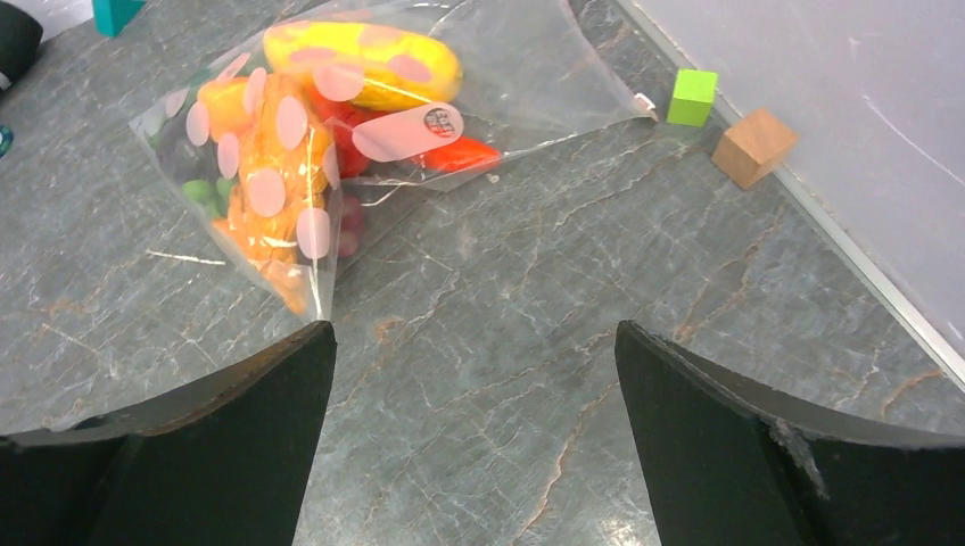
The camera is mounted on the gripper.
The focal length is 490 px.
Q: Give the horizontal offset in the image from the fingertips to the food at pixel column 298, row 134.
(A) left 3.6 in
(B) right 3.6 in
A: (A)
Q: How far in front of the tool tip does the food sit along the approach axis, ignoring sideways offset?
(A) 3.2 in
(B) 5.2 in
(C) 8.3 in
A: (B)
